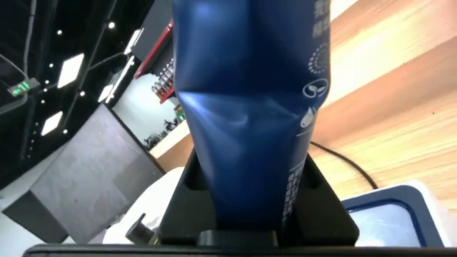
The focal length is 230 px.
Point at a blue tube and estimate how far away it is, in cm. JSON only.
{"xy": [251, 43], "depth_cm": 4.5}
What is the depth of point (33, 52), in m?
2.462
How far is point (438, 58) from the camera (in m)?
0.325
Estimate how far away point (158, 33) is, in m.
1.892
